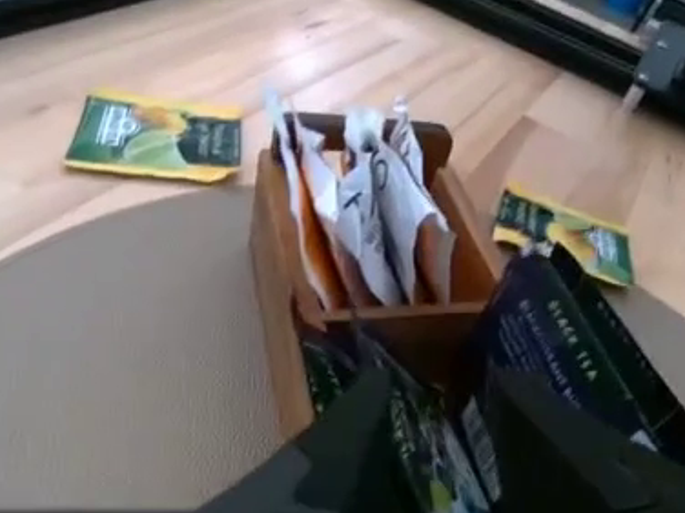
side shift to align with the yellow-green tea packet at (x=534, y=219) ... Right: 6.6 centimetres.
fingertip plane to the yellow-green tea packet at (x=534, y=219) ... 21.6 centimetres.
